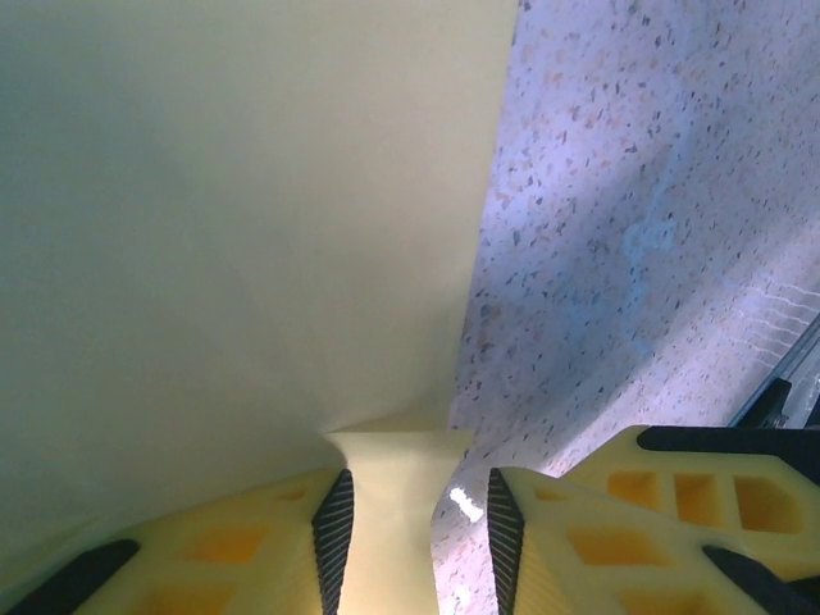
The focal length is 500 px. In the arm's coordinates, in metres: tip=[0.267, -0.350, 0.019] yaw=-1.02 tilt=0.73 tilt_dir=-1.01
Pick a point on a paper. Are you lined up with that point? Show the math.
Paper: at (231, 231)
Going straight down, the gripper lands at: (387, 464)
Offset right in the image ≈ -0.023 m
Offset up in the image ≈ 0.054 m
Image right, in the arm's axes = (cos(yaw), sin(yaw)) = (cos(-1.02), sin(-1.02)) = (0.523, -0.852)
Image up, in the arm's axes = (-sin(yaw), cos(yaw)) = (0.852, 0.523)
Move = offset right · image right + offset up · image up = -0.023 · (0.523, -0.852) + 0.054 · (0.852, 0.523) = (0.034, 0.048) m
New position = tip + move = (0.267, -0.350) + (0.034, 0.048) = (0.301, -0.302) m
Distance to move = √(0.034² + 0.048²) = 0.059 m
Lined up (within 0.02 m)? 0.059 ≥ 0.02, so no
